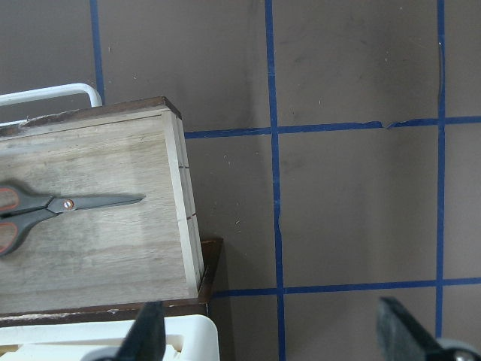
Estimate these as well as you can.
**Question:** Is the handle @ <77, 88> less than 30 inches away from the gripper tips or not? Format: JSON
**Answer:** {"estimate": true}

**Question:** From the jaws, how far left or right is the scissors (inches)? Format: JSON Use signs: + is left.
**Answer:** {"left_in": 9.9}

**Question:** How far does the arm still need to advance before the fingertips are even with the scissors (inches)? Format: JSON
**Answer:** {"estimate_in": 8.5}

